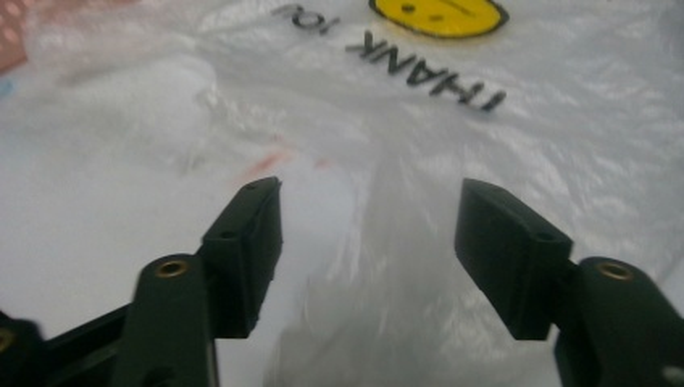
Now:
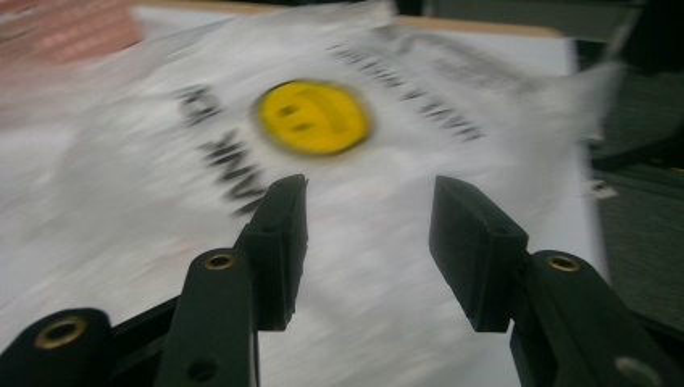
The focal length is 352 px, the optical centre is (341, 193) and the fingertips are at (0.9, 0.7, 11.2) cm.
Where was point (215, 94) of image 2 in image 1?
[313, 10]
